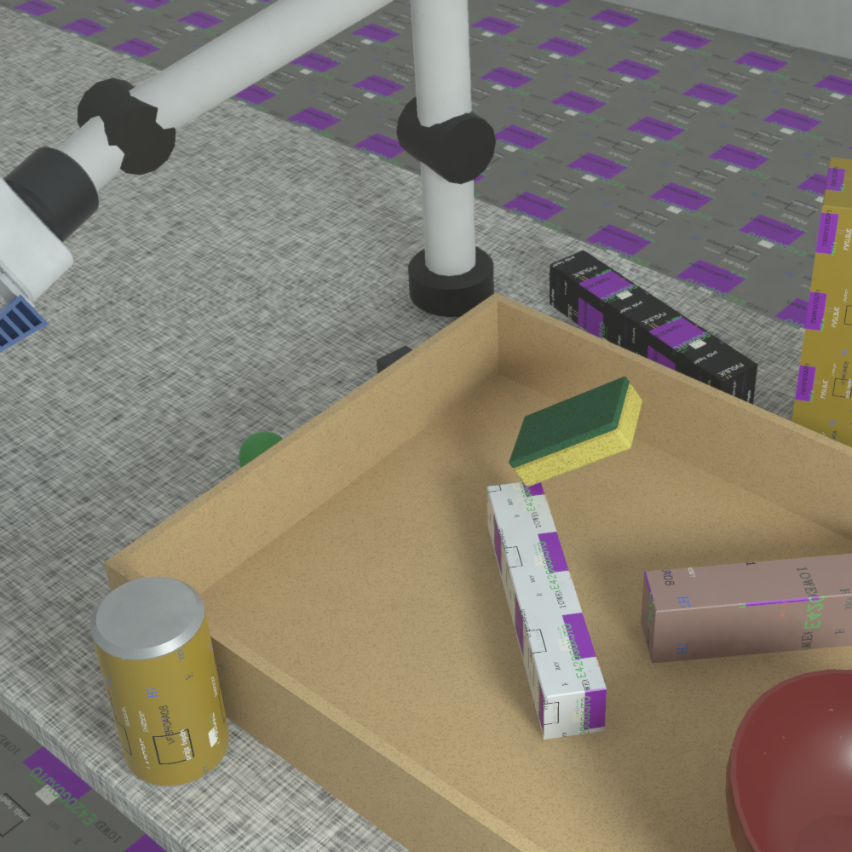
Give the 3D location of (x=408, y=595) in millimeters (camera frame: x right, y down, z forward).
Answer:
(-12, 117, 1020)

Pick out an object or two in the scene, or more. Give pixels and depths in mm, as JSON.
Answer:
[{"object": "sponge", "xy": [576, 432], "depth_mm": 1008}, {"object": "box", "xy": [646, 325], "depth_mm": 1192}]

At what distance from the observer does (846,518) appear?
1.04 meters

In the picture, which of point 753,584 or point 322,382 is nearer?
point 753,584

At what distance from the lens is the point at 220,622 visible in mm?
1007

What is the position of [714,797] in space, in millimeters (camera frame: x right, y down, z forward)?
(172, 221, 876)

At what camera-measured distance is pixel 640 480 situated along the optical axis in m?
1.10

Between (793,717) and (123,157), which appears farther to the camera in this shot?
(123,157)

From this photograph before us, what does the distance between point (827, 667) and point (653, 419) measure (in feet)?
0.81

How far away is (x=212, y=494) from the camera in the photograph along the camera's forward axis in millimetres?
1002

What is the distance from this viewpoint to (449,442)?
114.9cm

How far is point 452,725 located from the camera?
928mm

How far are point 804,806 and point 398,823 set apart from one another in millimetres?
231

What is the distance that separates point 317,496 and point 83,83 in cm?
81.6

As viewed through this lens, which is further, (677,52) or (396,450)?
(677,52)

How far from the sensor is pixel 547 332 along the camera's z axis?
1.15 metres

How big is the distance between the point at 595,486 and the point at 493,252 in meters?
0.35

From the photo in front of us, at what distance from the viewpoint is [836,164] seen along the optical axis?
1.03 m
